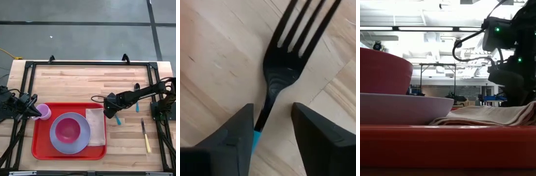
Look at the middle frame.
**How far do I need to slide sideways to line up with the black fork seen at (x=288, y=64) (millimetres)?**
Roughly 9 millimeters to the right for the black fork seen at (x=288, y=64).

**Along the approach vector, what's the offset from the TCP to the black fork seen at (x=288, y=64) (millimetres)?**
5 millimeters.

